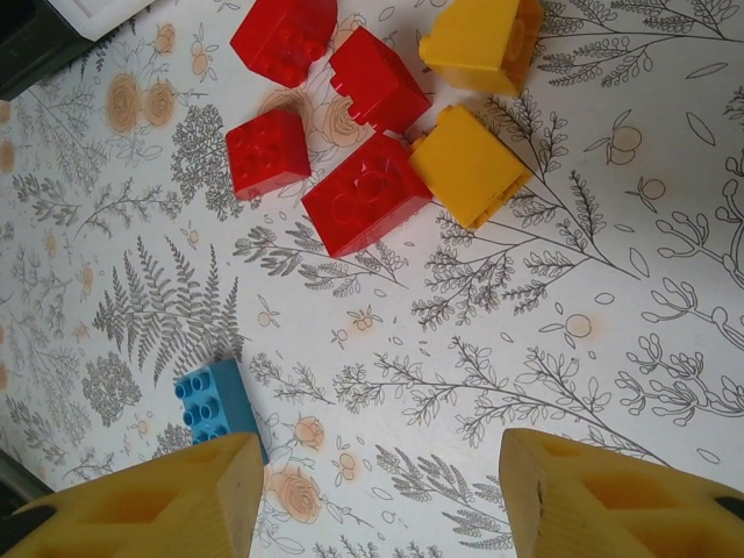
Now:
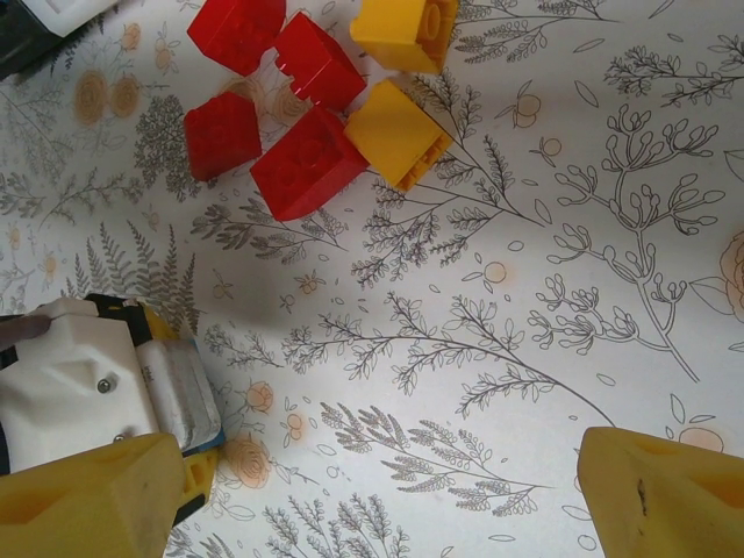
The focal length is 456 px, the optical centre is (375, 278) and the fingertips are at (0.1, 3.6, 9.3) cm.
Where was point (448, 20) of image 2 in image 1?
[532, 34]
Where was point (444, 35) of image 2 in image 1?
[526, 52]
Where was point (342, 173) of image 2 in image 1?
[405, 208]
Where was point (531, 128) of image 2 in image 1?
[629, 166]
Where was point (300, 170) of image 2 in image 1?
[358, 203]
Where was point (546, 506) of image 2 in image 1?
out of view
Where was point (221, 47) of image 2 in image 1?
[268, 60]
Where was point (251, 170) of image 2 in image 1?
[302, 198]
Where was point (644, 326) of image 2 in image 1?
out of view
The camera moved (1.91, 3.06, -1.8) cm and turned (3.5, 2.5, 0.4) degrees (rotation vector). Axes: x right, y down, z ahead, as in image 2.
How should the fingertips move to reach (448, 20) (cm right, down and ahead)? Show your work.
Same point in image 1: (532, 34)
Lens distortion: small
Corrected for the turn = (532, 34) rotated by (-3.5, -2.5, -0.4) degrees = (504, 71)
Shift in x = 504 - 448 = 56 px
Pixels from centre = 504 - 375 = 129 px
Depth = (focal length * move right - pixels from centre * move ahead) / shift = (456 * 1.91 - 129 * (-1.8)) / 56 = (870.96 - (-232.2)) / 56 = 1103.16 / 56 = 19.7 cm
Right of the camera = (x - centre x) * depth / focal length = (448 - 375) * 19.7 / 456 = 3.2 cm
Down from the camera = (y - centre y) * depth / focal length = (20 - 278) * 19.7 / 456 = -11.1 cm
Offset = (right, down, depth) - fingertips = (3.2, -11.1, 19.7) - (0.1, 3.6, 9.3) = (3.1, -14.7, 10.4) cm
Is that point where the fingertips would close? no
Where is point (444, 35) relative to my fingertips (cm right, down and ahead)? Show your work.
Same point in image 1: (526, 52)
Lens distortion: small
Corrected for the turn = (526, 52) rotated by (-3.5, -2.5, -0.4) degrees = (499, 87)
Shift in x = 499 - 444 = 55 px
Pixels from centre = 499 - 375 = 124 px
Depth = (focal length * move right - pixels from centre * move ahead) / shift = (456 * 1.91 - 124 * (-1.8)) / 55 = (870.96 - (-223.2)) / 55 = 1094.16 / 55 = 19.9 cm
Right of the camera = (x - centre x) * depth / focal length = (444 - 375) * 19.9 / 456 = 3.0 cm
Down from the camera = (y - centre y) * depth / focal length = (35 - 278) * 19.9 / 456 = -10.6 cm
Offset = (right, down, depth) - fingertips = (3.0, -10.6, 19.9) - (0.1, 3.6, 9.3) = (2.9, -14.2, 10.6) cm
Is that point where the fingertips would close? no
